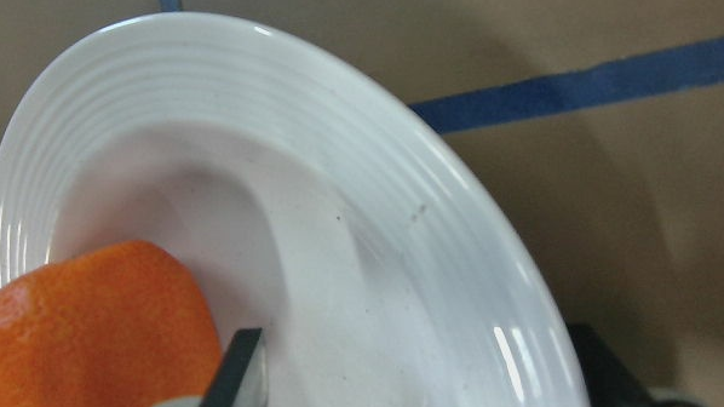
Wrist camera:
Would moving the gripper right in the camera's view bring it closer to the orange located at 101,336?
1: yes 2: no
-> 2
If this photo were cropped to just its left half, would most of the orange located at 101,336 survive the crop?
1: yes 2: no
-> 1
